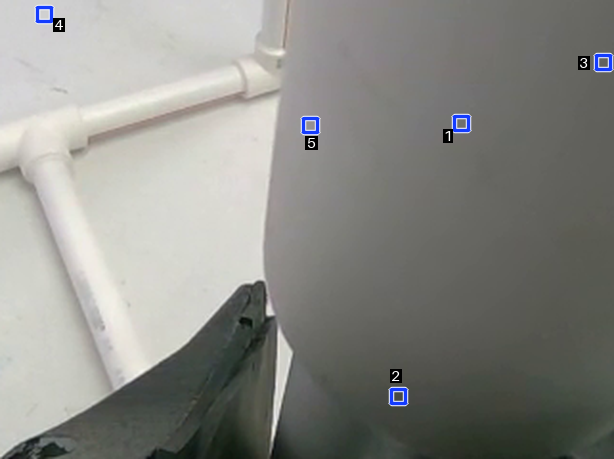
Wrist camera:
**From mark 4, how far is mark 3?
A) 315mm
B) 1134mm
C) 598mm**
C)

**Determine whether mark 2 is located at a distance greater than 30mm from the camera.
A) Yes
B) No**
A)

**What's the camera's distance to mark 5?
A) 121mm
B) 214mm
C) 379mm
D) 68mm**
D)

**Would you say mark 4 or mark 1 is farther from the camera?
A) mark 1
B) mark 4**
B)

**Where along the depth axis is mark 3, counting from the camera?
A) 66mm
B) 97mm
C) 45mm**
C)

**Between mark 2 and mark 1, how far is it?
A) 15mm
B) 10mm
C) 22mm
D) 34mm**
D)

